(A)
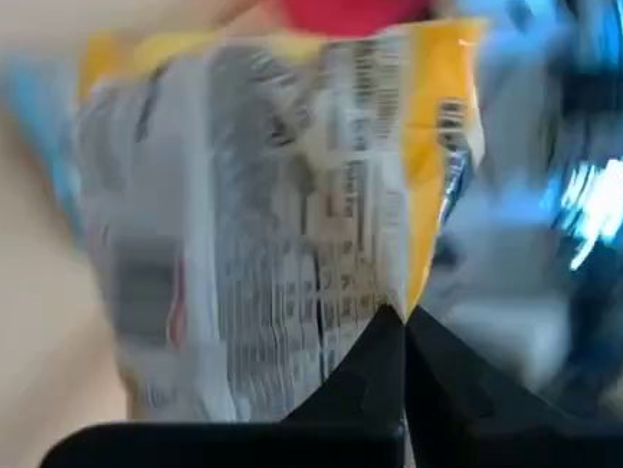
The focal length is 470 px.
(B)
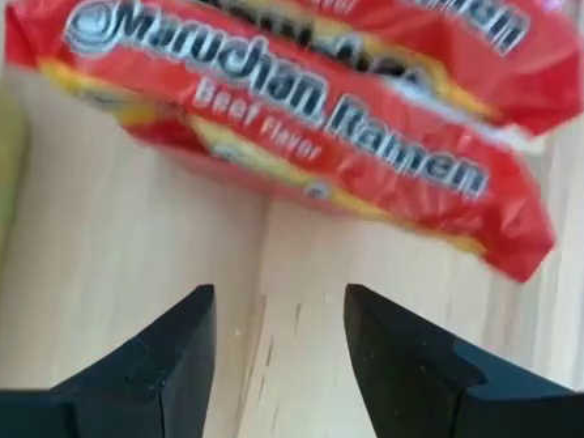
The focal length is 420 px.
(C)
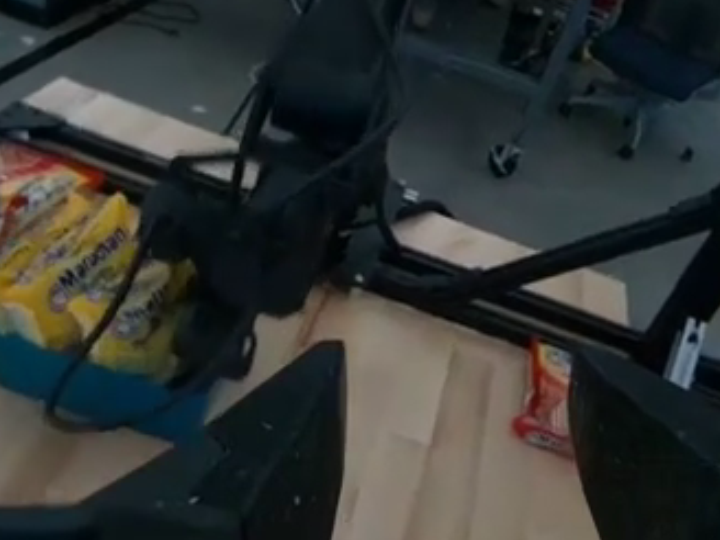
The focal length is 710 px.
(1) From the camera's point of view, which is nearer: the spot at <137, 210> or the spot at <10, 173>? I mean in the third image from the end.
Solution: the spot at <137, 210>
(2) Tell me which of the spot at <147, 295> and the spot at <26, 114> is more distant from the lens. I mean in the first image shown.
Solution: the spot at <26, 114>
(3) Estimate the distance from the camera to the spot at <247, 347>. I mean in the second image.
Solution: approx. 0.20 m
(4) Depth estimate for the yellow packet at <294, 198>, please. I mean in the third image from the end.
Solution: approx. 0.12 m
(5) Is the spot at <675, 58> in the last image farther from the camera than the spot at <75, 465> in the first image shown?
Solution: yes
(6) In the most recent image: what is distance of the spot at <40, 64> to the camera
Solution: approx. 2.70 m
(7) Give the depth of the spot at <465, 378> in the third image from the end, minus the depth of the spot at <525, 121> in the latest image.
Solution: -2.91 m
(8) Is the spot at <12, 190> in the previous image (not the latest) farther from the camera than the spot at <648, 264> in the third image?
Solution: no
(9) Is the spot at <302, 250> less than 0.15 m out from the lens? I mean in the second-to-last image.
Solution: no
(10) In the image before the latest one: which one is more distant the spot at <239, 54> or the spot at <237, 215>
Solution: the spot at <237, 215>
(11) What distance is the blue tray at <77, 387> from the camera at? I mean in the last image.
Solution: approx. 0.53 m
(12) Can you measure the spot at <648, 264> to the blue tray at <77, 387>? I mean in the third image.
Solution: approx. 2.27 m
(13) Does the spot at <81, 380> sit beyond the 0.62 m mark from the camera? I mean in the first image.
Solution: no
